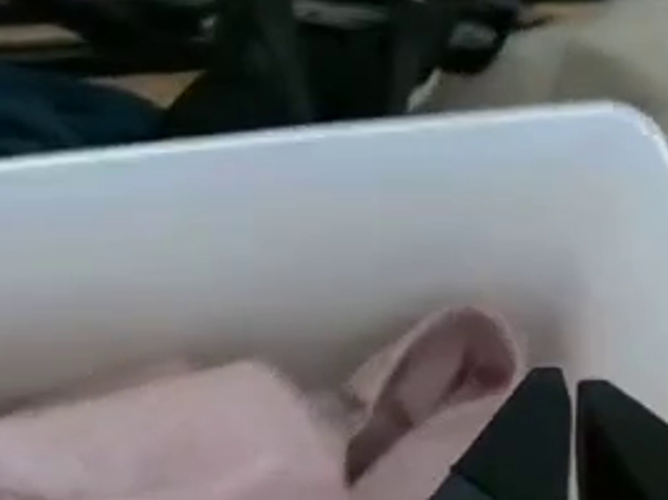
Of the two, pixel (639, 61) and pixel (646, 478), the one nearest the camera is pixel (646, 478).
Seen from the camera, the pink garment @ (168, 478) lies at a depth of 33.7 centimetres.
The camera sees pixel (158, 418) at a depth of 34.3 centimetres.
